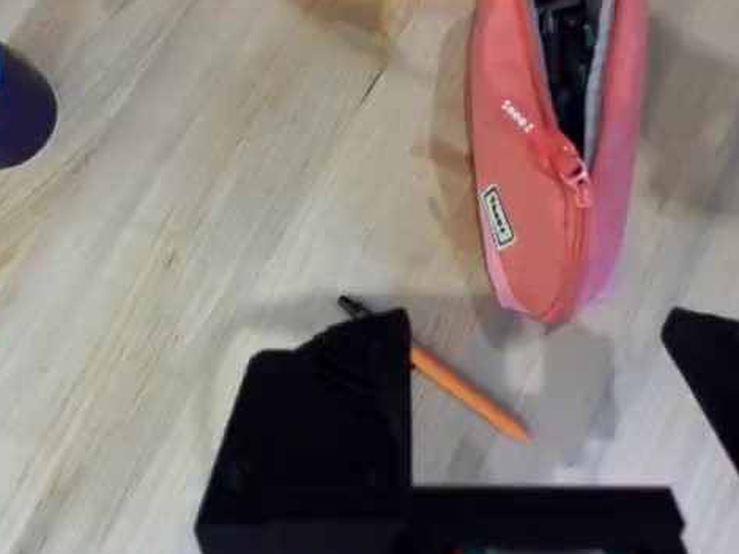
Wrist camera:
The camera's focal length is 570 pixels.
the point at (x=63, y=274) vs the point at (x=511, y=216) depth delta (centimeters): 5.3
the orange pen at pixel (x=464, y=394) camera range (centimeters): 35.3
the point at (x=134, y=378) depth estimate (centimeters): 36.9
which nearer the point at (x=21, y=328) vs the point at (x=599, y=112): point at (x=599, y=112)
the point at (x=698, y=43) depth from viewpoint (centimeters): 39.1
estimated depth of the point at (x=501, y=217) (centimeters): 33.6
Euclidean distance the orange pen at pixel (x=464, y=394) to the point at (x=698, y=43) (centimeters): 29.6
